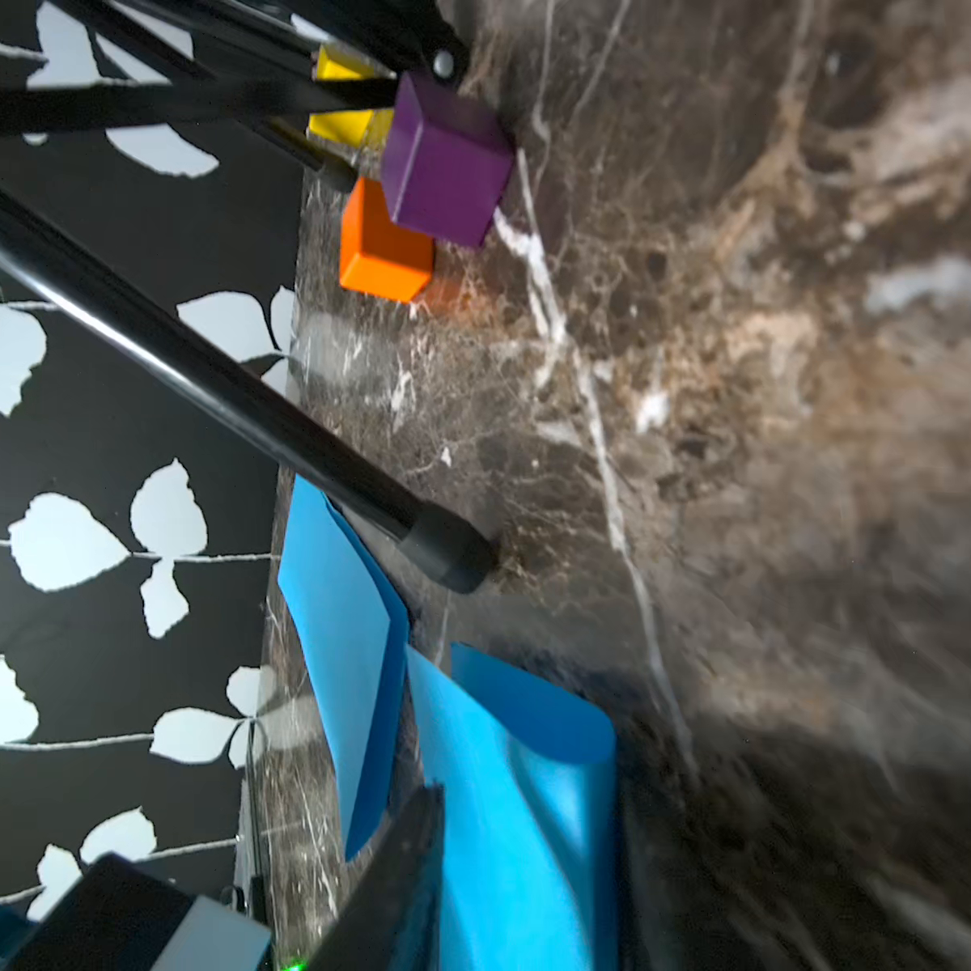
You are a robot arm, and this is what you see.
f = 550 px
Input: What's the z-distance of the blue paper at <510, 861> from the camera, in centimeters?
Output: 9.6
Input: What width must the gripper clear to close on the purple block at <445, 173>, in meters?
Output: 0.036
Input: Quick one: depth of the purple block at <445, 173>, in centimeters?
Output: 15.3
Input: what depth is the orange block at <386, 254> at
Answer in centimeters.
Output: 20.1
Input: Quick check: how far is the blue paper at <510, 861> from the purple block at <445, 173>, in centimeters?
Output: 15.7
